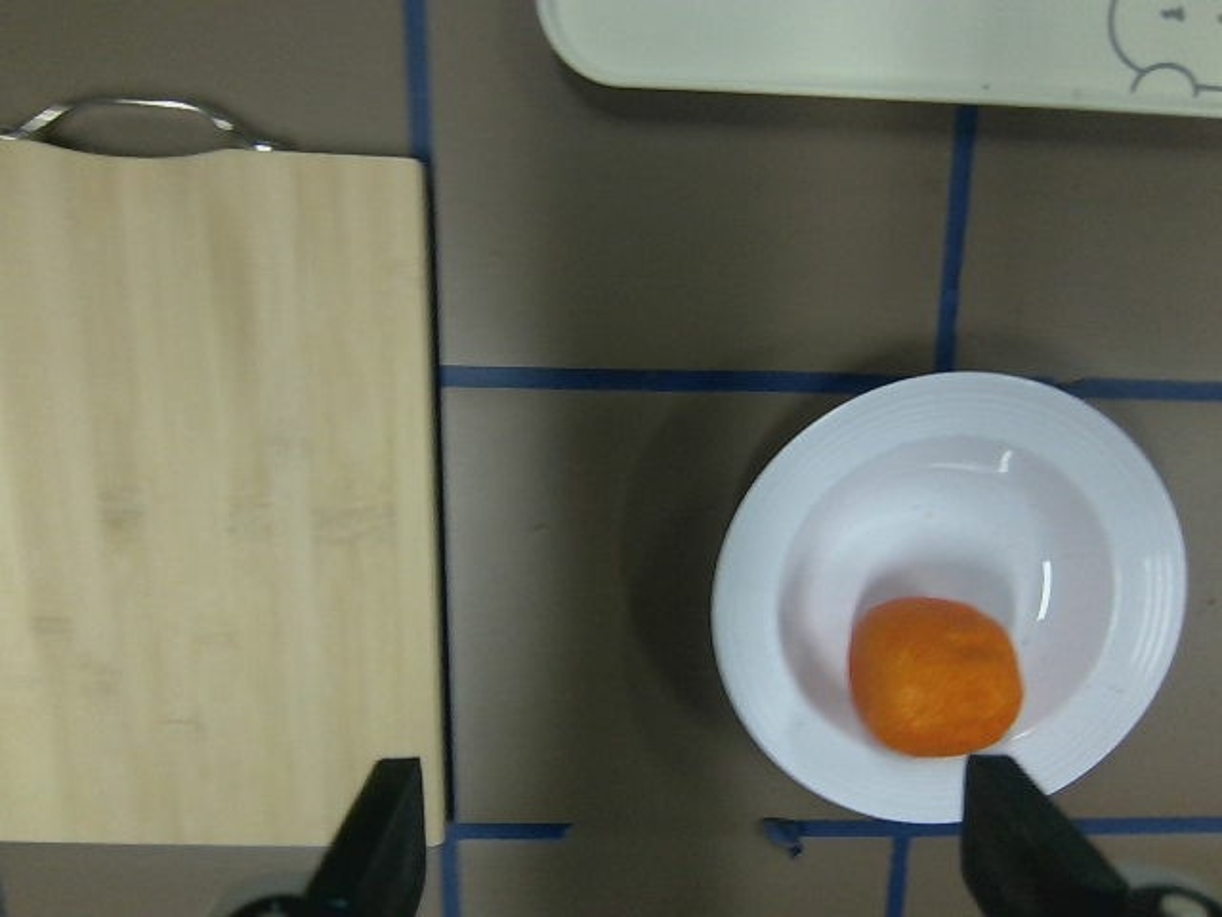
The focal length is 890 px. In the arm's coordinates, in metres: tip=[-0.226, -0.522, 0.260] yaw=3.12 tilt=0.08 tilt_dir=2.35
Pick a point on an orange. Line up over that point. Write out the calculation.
Orange: pixel (936, 682)
Spot straight below the gripper: (614, 488)
Offset right in the picture ≈ 0.134 m
Offset up in the picture ≈ -0.076 m
Picture right, in the arm's axes = (cos(yaw), sin(yaw)) = (cos(3.12), sin(3.12)) = (-1.000, 0.022)
Picture up, in the arm's axes = (-sin(yaw), cos(yaw)) = (-0.022, -1.000)
Move = offset right · picture right + offset up · picture up = 0.134 · (-1.000, 0.022) + (-0.076) · (-0.022, -1.000) = (-0.132, 0.079) m
Goal = tip + move = (-0.226, -0.522) + (-0.132, 0.079) = (-0.358, -0.443) m
Length of the move = √((-0.132)² + 0.079²) = 0.154 m
Lined up already (within 0.02 m)? 0.154 ≥ 0.02, so no
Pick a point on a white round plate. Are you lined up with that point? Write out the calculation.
White round plate: pixel (982, 488)
Spot straight below the gripper: (614, 488)
Offset right in the picture ≈ 0.177 m
Offset up in the picture ≈ -0.004 m
Picture right, in the arm's axes = (cos(yaw), sin(yaw)) = (cos(3.12), sin(3.12)) = (-1.000, 0.022)
Picture up, in the arm's axes = (-sin(yaw), cos(yaw)) = (-0.022, -1.000)
Move = offset right · picture right + offset up · picture up = 0.177 · (-1.000, 0.022) + (-0.004) · (-0.022, -1.000) = (-0.177, 0.008) m
Goal = tip + move = (-0.226, -0.522) + (-0.177, 0.008) = (-0.403, -0.514) m
Length of the move = √((-0.177)² + 0.008²) = 0.177 m
Lined up (within 0.02 m)? 0.177 ≥ 0.02, so no
